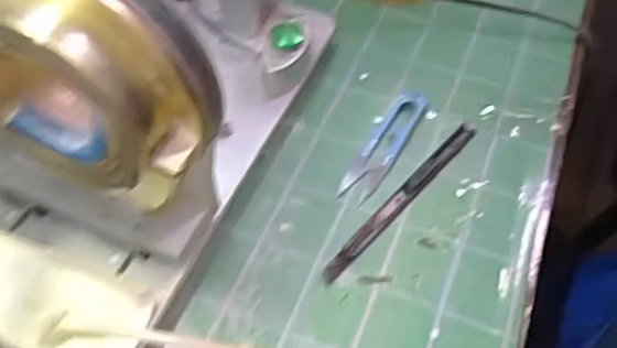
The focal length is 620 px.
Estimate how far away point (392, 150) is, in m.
0.41
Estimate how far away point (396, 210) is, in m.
0.39
